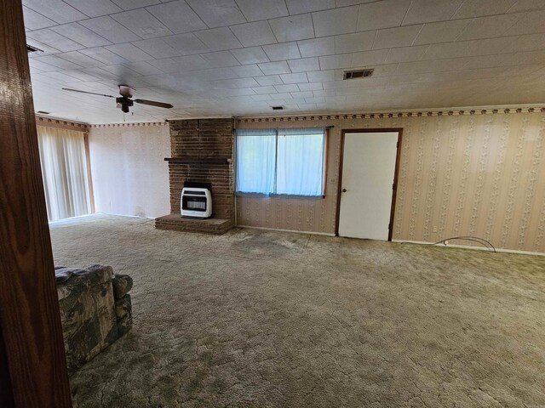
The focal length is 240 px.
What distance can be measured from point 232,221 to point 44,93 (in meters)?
3.61

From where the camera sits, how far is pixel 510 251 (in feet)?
12.9

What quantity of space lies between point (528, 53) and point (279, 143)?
3.37 metres

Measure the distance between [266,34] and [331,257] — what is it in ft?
9.63

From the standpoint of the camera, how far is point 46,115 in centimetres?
506

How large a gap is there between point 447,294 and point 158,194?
230 inches

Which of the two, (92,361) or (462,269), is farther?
(462,269)

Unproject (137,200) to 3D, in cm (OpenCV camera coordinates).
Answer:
(-343, -10, 610)

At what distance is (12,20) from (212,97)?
335 centimetres

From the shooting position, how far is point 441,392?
151 cm

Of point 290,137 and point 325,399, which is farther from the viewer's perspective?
point 290,137

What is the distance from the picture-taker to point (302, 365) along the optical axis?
1694 mm

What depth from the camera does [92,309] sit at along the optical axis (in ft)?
5.50

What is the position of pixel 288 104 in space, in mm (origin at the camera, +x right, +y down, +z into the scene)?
(256, -1610, 3900)

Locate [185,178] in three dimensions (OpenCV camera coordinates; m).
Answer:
(-1.96, -0.56, 5.40)

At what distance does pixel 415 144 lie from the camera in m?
4.14

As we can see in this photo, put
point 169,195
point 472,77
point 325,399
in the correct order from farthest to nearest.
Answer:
point 169,195 > point 472,77 > point 325,399

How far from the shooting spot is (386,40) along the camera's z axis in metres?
1.91

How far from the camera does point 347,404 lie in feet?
4.66

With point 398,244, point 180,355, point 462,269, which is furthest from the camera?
point 398,244

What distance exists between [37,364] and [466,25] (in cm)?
272

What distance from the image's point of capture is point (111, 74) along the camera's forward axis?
2.71 m

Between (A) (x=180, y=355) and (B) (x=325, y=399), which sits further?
(A) (x=180, y=355)
